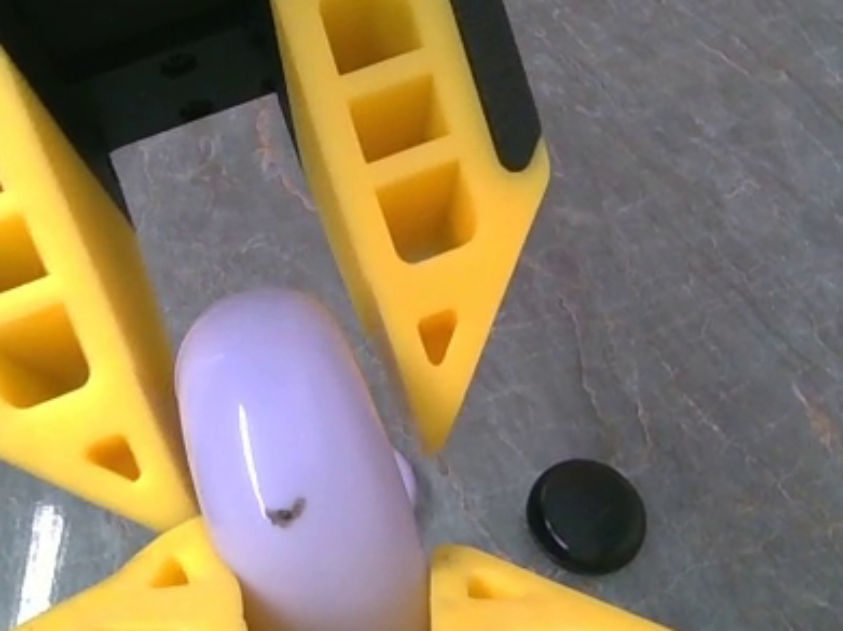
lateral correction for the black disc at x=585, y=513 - right
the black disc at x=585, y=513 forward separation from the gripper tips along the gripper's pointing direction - 201 mm
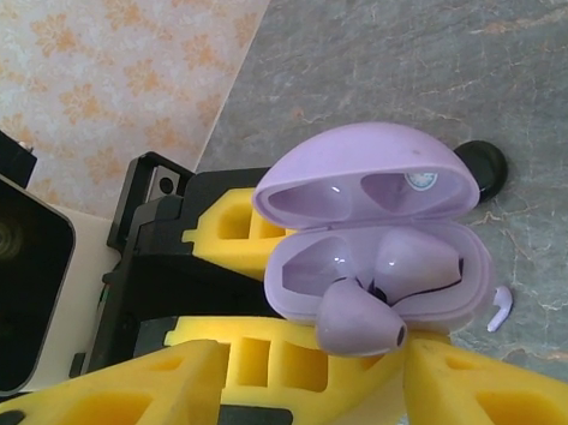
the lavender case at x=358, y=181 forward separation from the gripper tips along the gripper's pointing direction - 15 mm
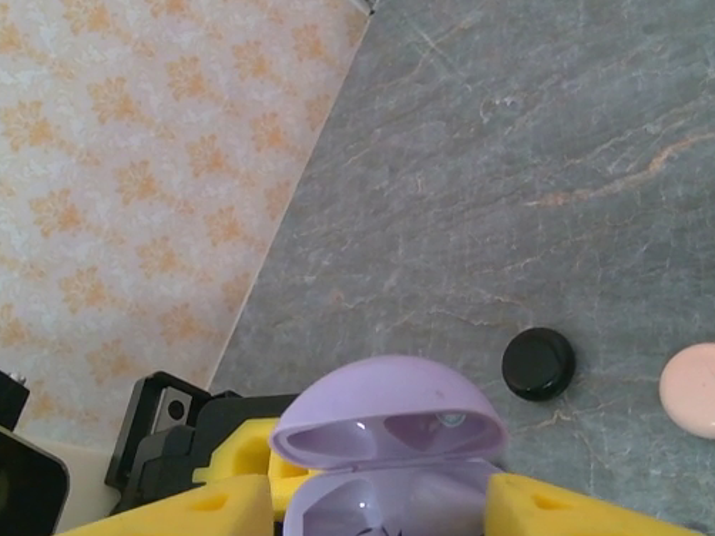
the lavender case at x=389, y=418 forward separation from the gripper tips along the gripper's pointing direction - 14 mm
